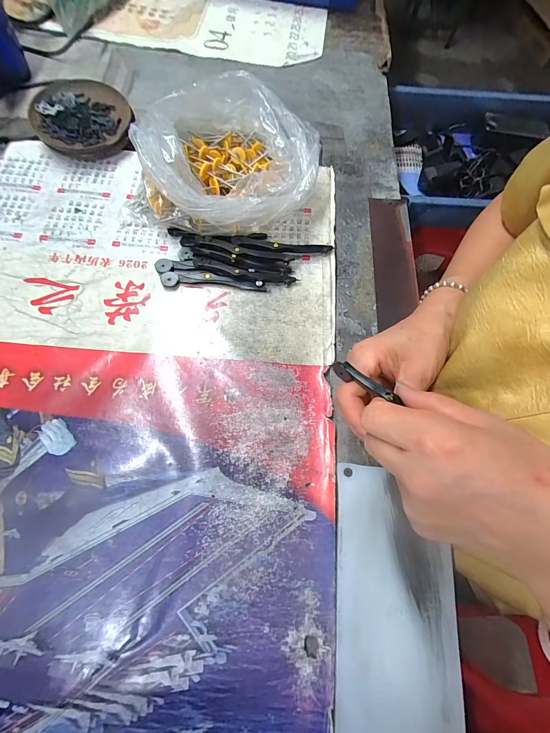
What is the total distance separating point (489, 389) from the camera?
239mm

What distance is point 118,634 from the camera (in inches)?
10.03

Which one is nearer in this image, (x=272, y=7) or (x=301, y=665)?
(x=301, y=665)

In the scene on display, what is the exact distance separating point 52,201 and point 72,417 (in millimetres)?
266

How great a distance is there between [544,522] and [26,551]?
0.357 metres

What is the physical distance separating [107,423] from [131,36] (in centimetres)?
57.9

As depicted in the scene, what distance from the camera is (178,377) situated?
1.078 feet

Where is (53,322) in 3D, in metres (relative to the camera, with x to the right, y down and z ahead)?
(-0.227, -0.045, 0.342)

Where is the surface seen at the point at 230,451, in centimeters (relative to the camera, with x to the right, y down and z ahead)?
(-4.1, 7.9, 30.7)

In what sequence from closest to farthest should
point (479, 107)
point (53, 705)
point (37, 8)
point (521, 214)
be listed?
point (53, 705) < point (521, 214) < point (37, 8) < point (479, 107)

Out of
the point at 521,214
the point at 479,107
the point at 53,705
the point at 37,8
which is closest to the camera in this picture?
the point at 53,705

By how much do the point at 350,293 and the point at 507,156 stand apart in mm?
536

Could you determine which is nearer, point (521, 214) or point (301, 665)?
point (301, 665)

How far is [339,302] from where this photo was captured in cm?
36.8

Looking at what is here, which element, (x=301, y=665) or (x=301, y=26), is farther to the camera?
(x=301, y=26)

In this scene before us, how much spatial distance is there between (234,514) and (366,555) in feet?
0.378

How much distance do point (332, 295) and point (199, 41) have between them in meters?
0.485

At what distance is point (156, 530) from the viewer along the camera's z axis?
0.281 m

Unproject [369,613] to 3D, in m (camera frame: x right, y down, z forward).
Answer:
(0.075, 0.194, 0.262)

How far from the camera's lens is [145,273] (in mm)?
367

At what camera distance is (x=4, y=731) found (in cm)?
23.2

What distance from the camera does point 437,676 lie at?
249 mm

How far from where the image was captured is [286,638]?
256mm
